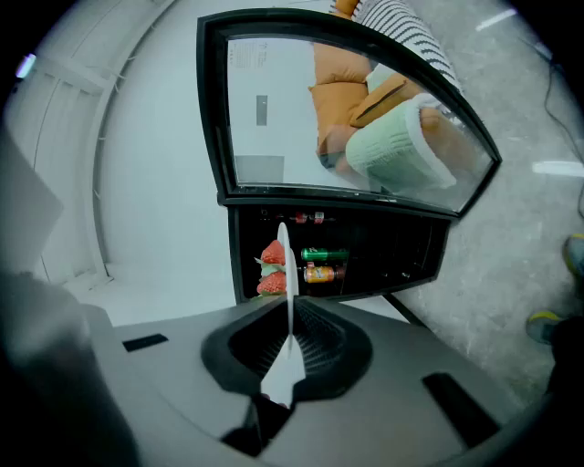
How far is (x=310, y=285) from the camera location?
55.8 cm

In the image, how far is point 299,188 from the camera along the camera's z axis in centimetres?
31.2

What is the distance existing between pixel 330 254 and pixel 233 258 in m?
0.416

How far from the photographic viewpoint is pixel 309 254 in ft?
1.990

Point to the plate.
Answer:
(291, 275)

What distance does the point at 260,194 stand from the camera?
303mm

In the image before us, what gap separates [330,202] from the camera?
32.5cm

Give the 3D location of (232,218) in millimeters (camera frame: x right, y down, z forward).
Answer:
(-158, -35, 341)

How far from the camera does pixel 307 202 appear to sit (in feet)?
1.038

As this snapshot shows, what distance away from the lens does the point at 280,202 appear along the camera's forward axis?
31.1 centimetres

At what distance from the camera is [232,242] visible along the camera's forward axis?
361 mm

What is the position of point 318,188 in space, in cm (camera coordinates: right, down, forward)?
(6.0, -10.5, 32.0)
